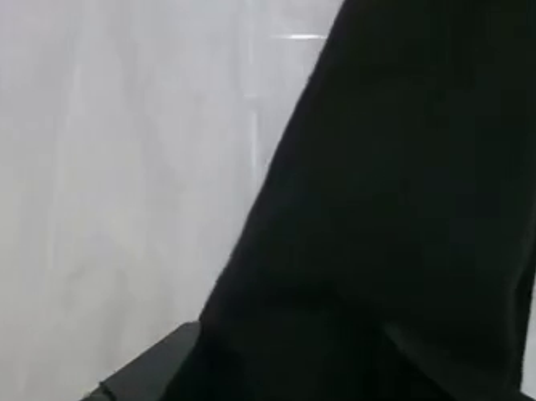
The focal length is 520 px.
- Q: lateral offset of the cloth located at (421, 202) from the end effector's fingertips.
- 33 mm right
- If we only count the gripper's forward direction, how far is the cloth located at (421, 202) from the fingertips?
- 29 mm
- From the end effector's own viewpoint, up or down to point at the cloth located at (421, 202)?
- up
